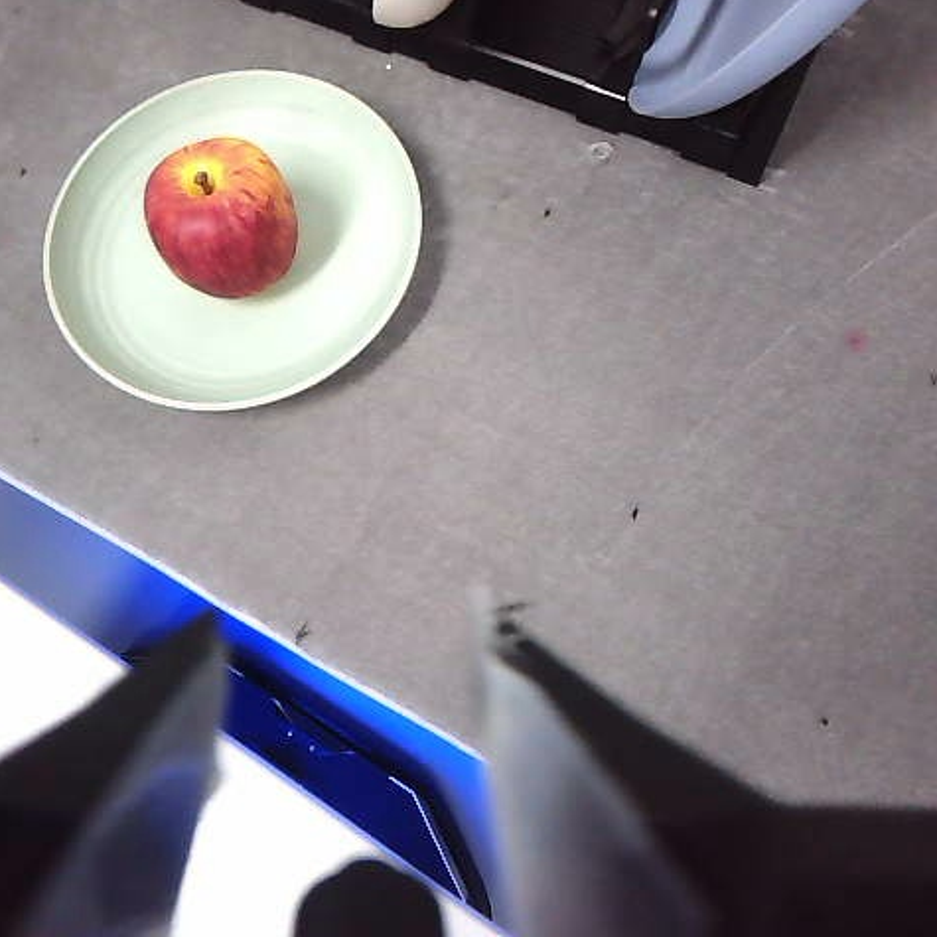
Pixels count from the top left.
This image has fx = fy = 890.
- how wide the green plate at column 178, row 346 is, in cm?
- Close to 19.8 centimetres.
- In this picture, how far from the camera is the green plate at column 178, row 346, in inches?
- About 18.2 inches.
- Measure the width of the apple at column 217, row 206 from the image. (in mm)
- Around 68 millimetres, I'd say.
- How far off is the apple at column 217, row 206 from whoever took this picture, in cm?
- Roughly 40.8 centimetres from the viewpoint.
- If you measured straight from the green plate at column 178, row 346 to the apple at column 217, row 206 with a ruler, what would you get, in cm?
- ~8.4 centimetres
